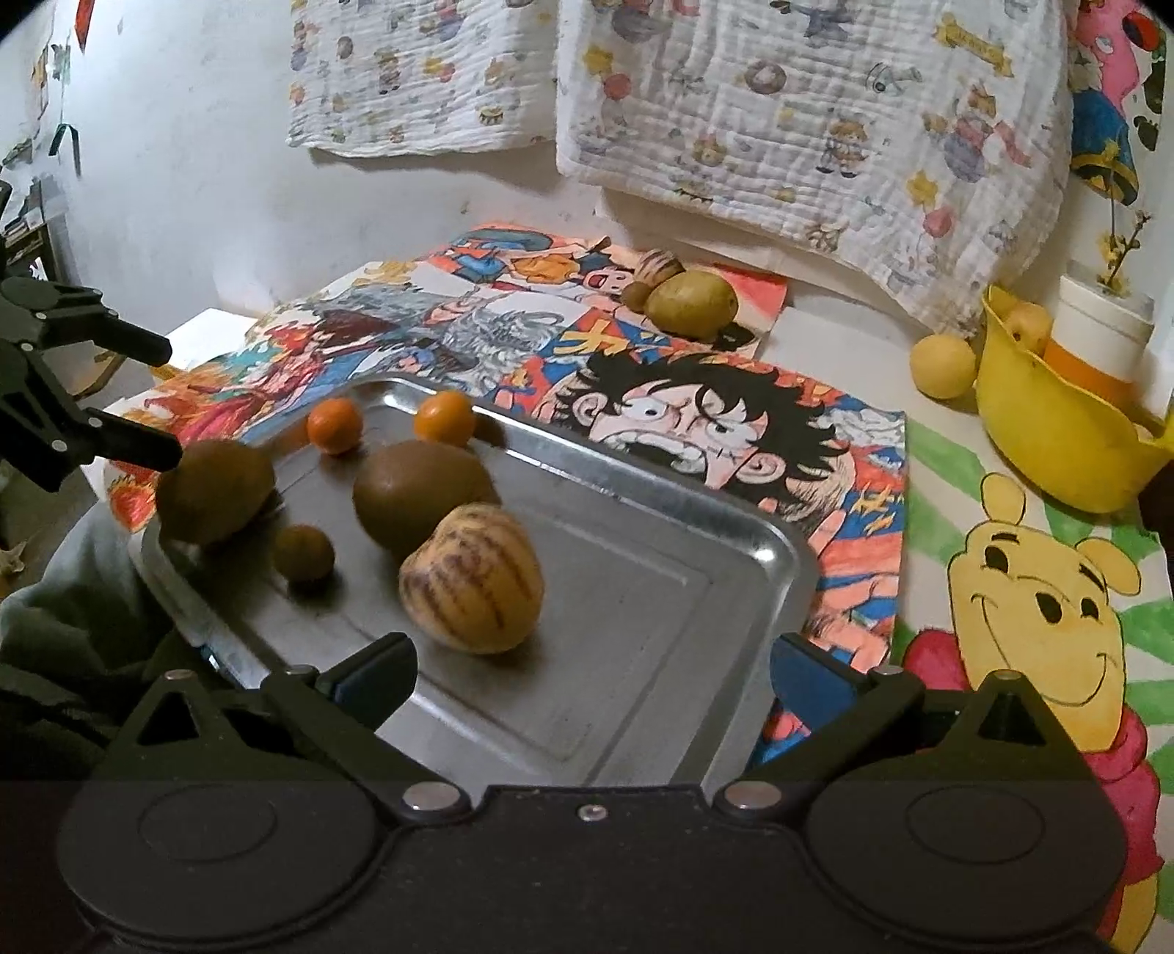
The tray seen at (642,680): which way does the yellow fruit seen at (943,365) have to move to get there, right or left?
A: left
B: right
A
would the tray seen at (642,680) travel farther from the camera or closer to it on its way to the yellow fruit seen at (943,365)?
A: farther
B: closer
A
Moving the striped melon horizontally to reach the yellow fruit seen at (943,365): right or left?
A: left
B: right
B
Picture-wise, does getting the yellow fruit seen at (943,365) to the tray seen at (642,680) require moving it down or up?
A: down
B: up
A
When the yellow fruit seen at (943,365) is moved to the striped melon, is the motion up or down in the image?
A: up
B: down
B
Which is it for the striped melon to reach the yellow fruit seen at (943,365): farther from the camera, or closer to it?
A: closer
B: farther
B
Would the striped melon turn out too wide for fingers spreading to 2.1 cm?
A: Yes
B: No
A
